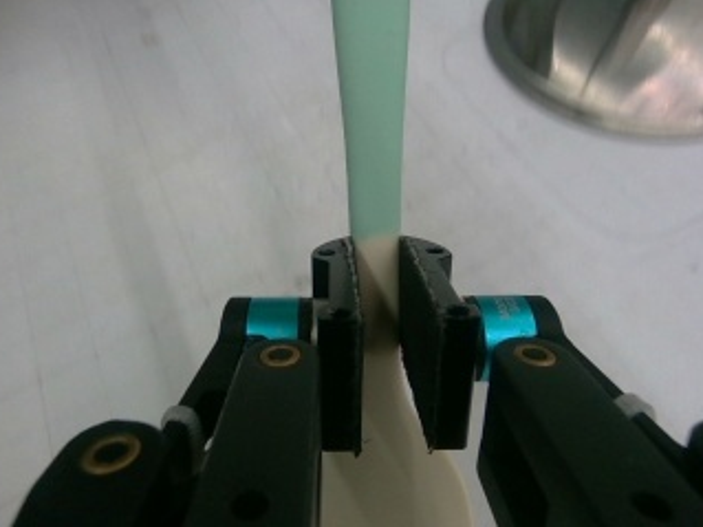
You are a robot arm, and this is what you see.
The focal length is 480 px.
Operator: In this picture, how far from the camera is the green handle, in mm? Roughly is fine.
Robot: 88 millimetres
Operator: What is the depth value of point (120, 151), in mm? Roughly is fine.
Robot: 235 millimetres
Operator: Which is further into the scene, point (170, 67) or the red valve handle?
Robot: no red valve handle in view
